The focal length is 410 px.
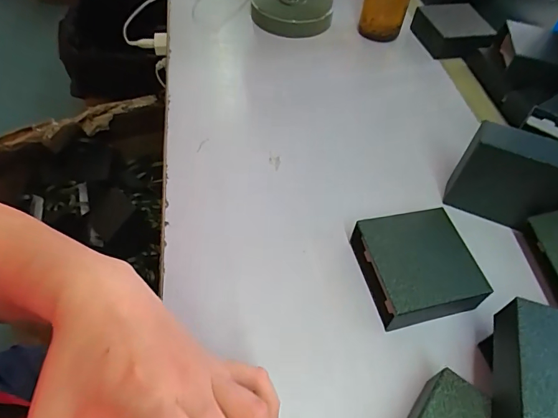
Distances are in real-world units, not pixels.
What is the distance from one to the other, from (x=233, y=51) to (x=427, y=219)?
384 mm

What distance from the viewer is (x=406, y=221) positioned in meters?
0.379

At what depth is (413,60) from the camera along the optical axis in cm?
57.9

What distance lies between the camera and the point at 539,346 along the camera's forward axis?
27.4 cm

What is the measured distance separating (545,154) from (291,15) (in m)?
0.409

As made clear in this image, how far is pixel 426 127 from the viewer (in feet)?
1.799

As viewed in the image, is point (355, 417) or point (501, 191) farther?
point (501, 191)

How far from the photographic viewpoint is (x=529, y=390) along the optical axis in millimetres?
252

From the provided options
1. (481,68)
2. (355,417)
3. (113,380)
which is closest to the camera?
(113,380)

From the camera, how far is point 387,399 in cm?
31.2

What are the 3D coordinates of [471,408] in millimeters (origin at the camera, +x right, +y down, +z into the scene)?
(133, 138, 278)

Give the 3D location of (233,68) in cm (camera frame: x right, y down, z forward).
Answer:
(-6.2, -19.7, 56.6)

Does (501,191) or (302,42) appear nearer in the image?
(501,191)

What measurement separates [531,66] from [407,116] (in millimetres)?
167

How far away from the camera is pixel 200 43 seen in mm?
599

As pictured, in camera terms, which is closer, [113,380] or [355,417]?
[113,380]

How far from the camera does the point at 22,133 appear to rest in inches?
32.45

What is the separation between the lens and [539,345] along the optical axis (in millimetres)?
275

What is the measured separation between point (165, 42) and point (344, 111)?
0.289 m

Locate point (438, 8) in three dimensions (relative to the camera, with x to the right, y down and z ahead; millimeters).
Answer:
(260, -328, 656)

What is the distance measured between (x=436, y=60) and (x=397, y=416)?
1.653 feet

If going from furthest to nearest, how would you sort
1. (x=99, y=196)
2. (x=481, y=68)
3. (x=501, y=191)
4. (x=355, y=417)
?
(x=99, y=196) > (x=481, y=68) > (x=501, y=191) > (x=355, y=417)
